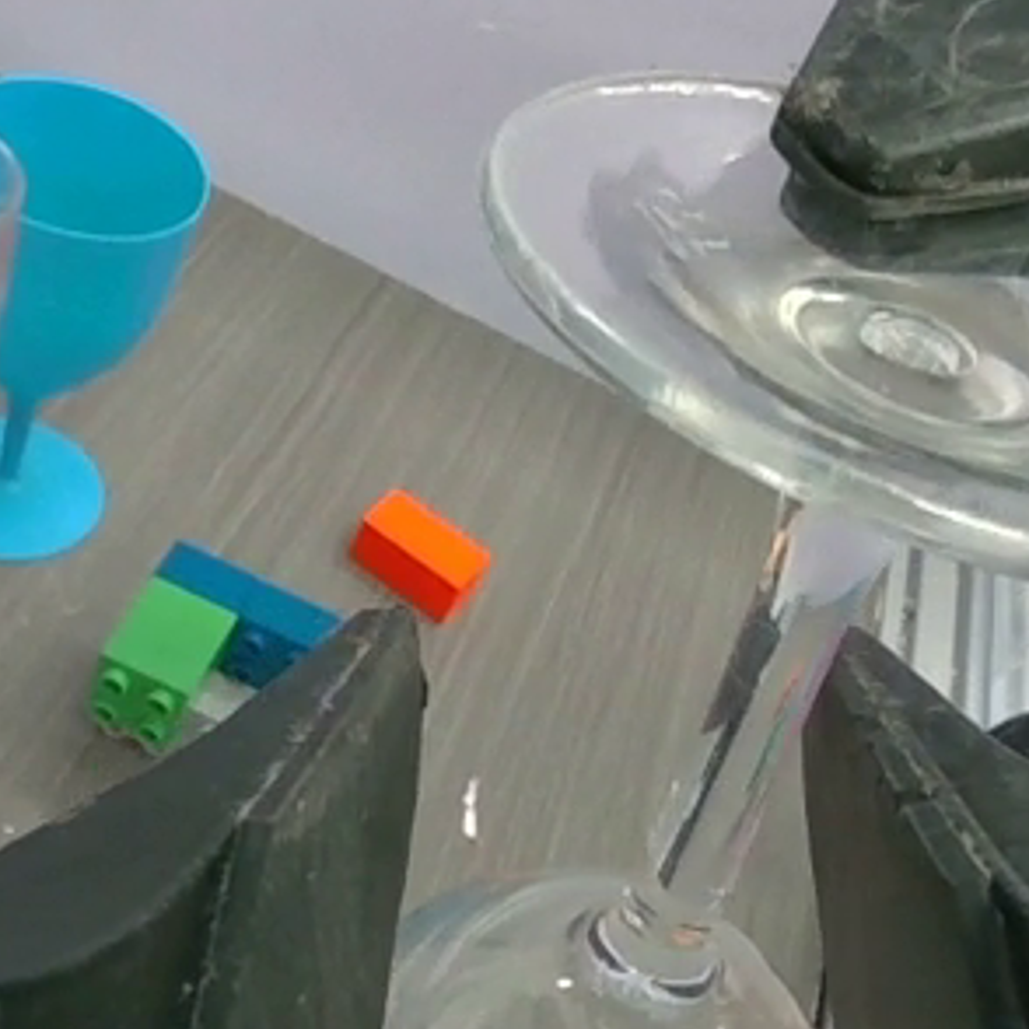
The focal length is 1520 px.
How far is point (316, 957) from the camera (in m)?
0.091
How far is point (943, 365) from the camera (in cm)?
11.0
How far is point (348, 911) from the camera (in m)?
0.102
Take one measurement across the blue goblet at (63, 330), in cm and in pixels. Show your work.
Actual span ≈ 18.1 cm
Opposite edges: (46, 554), (82, 82)
Span in the image = √((82 − 46)² + (554 − 82)²) = 473 px
